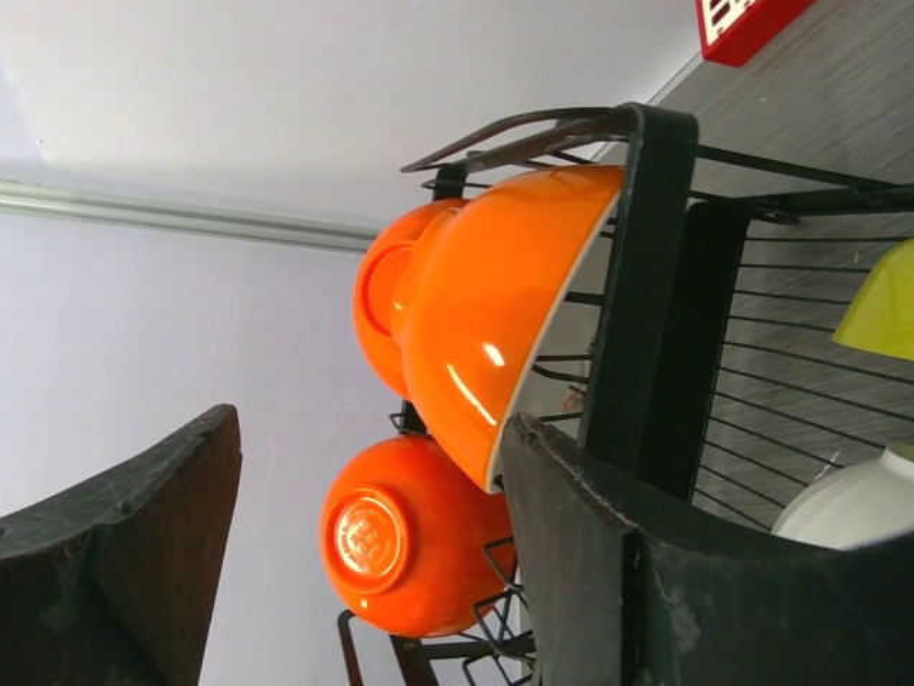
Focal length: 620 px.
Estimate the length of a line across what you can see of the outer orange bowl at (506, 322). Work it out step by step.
True size ≈ 8.9 cm
Edges: (428, 431), (538, 171)
Size in pixels = √((538 - 428)² + (431 - 171)²) = 282 px
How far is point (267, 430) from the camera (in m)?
0.794
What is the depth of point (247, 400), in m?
0.797
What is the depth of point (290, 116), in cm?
63.6
